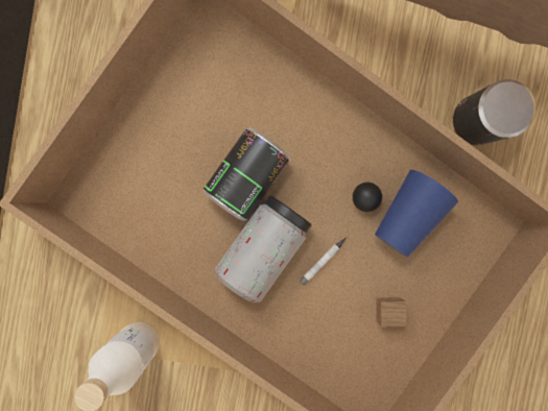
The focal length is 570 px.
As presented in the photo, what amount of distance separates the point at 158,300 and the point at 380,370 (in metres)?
0.34

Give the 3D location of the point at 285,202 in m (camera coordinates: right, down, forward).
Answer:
(0.017, -0.004, 0.819)

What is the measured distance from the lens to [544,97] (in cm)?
82.8

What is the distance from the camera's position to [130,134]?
81.5 cm

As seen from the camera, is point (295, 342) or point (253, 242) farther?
point (295, 342)

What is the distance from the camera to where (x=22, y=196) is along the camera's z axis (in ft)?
2.36

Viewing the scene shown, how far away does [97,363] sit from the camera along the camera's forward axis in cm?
65.3

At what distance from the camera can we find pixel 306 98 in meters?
0.82

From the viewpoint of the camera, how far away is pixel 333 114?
820mm

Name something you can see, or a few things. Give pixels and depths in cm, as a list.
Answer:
- pen (322, 262): 81.0 cm
- bottle (117, 365): 65.2 cm
- block (390, 311): 78.7 cm
- can (246, 174): 74.4 cm

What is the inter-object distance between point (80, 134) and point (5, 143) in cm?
81.0

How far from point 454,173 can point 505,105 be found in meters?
0.14

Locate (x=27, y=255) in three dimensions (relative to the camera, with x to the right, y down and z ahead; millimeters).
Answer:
(-352, 71, 816)

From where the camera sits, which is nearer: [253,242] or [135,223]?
[253,242]

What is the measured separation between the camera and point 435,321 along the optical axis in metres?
0.82

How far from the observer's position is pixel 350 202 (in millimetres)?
821

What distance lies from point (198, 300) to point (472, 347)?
0.38 metres
